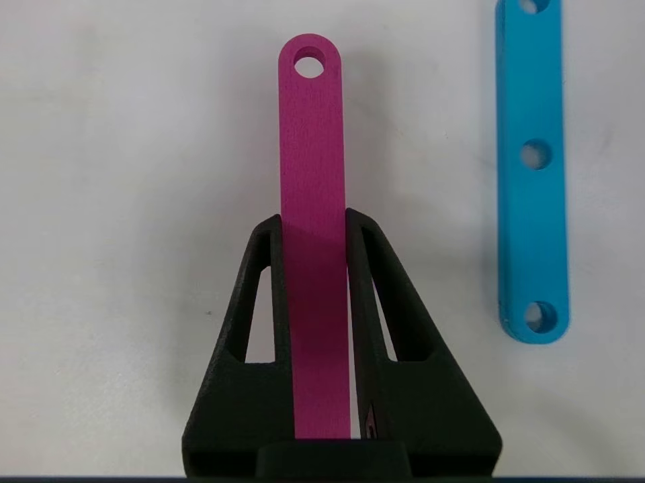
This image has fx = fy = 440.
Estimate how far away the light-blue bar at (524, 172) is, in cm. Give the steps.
Actual size ≈ 2.0 cm
Edge pixels: (497, 173), (565, 171)
Size in the image = √((565 - 497)² + (173 - 171)²) = 68 px
Distance from the camera = focal length × actual size / size in the image = 440 × 2.0 / 68 = 12.9 cm
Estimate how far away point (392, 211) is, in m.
0.145
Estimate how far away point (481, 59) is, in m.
0.148
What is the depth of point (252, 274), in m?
0.110
